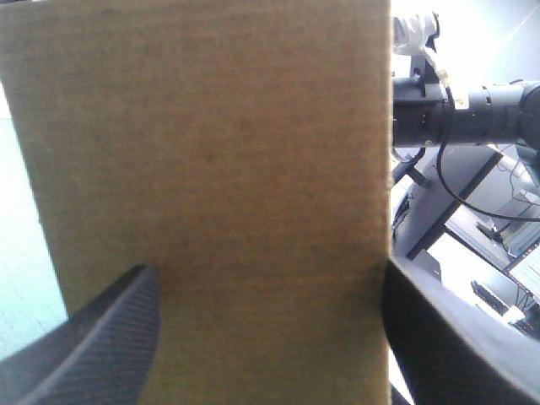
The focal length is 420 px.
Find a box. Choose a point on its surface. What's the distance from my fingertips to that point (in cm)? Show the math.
Where the fingertips would meet: pixel (272, 291), depth ≈ 12.0 cm
Box: pixel (212, 169), depth ≈ 10.9 cm
Forward = object depth − fingertip depth = 10.9 − 12.0 = -1.1 cm
Right of the fingertips ≈ -1.6 cm
Down from the fingertips ≈ -3.5 cm
Total distance = √(forward² + right² + down²) = √((-1.1)² + (-1.6)² + (-3.5)²) = 4.0 cm
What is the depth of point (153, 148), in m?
0.108
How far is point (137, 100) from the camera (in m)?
0.105
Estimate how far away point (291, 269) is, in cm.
11.6
